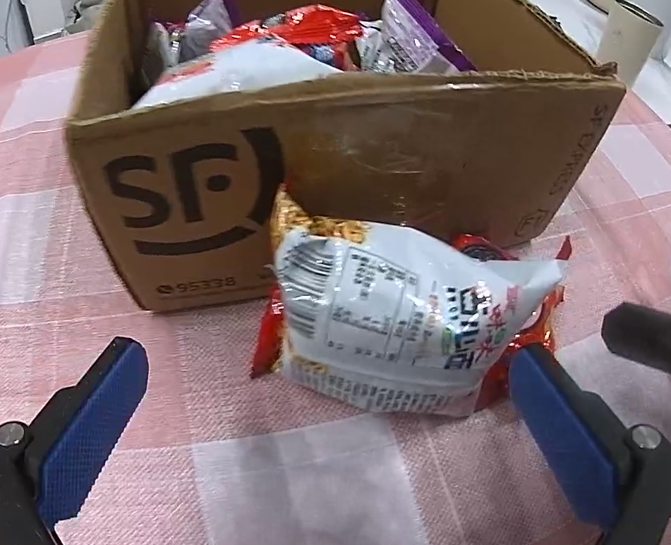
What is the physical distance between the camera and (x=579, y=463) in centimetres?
7.3

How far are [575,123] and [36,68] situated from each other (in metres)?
0.509

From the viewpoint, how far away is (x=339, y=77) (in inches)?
5.27

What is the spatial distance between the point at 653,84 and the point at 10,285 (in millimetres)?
1147

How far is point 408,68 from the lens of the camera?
9.39 inches

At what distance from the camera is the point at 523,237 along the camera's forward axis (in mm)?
259

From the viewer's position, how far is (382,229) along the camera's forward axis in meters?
0.157

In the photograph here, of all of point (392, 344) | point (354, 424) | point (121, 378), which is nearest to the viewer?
point (121, 378)

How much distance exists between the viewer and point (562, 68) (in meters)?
0.200

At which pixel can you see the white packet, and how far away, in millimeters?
[397,332], 143 millimeters

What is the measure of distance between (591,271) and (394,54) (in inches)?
7.86

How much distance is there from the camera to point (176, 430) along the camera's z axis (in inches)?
7.66

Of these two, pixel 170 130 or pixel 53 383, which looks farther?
pixel 53 383

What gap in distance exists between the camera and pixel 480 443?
7.99 inches

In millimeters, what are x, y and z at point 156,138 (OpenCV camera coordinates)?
(-59, -43, 128)

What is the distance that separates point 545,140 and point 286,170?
0.122 meters

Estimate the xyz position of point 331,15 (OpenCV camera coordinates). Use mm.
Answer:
(-2, -139, 207)

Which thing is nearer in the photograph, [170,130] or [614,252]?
[170,130]
